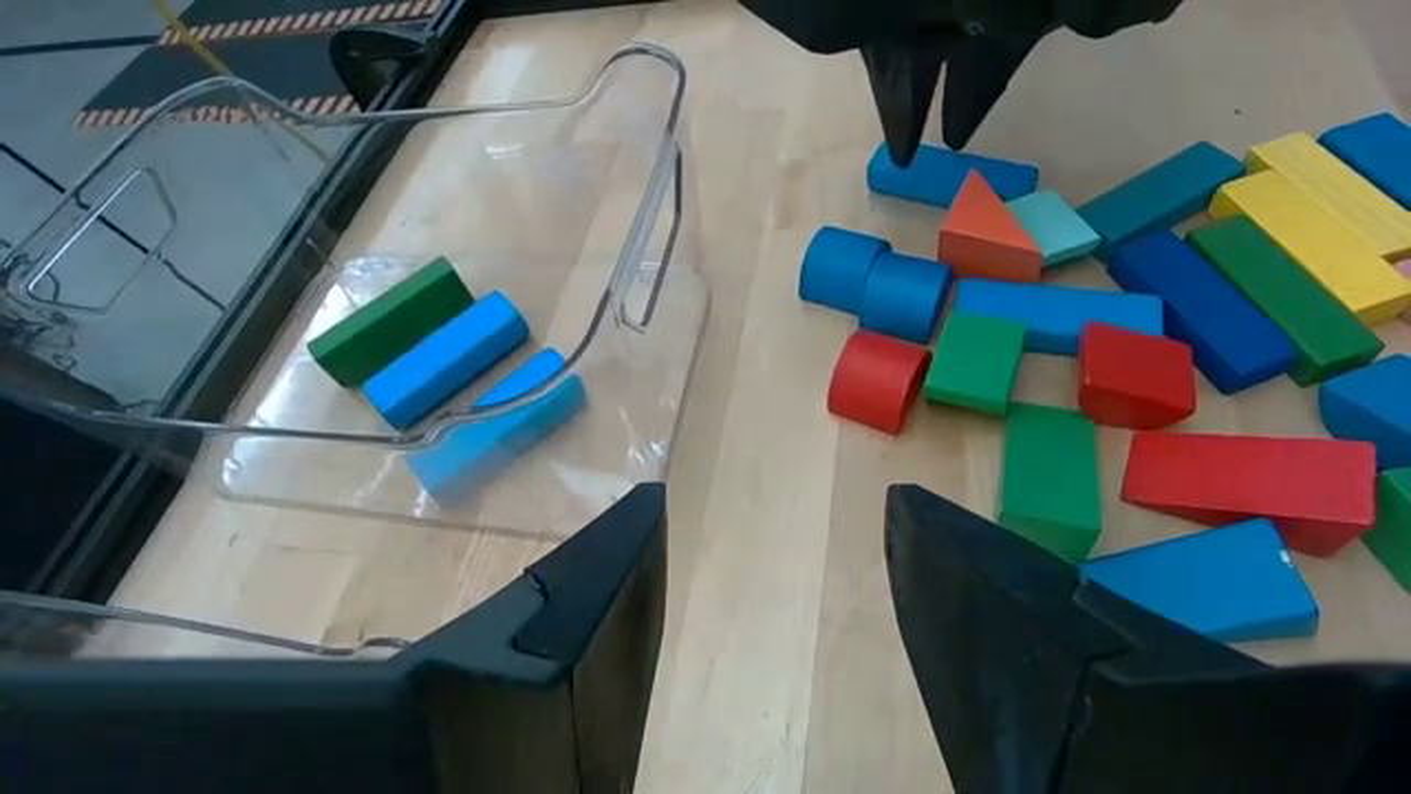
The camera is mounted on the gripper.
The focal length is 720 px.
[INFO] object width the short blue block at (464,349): 0.028 metres
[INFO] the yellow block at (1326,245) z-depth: 0.265 metres
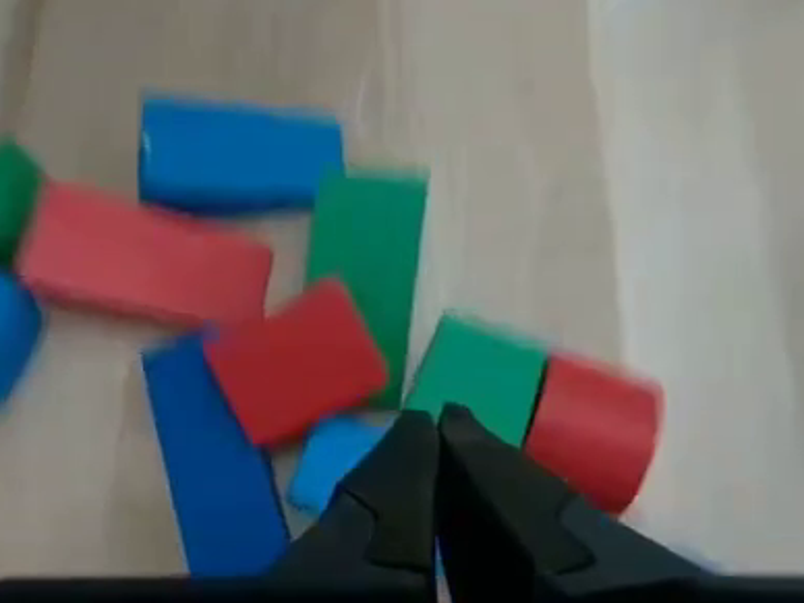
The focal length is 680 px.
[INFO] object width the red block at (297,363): 0.038 metres
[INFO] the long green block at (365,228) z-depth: 0.184 metres
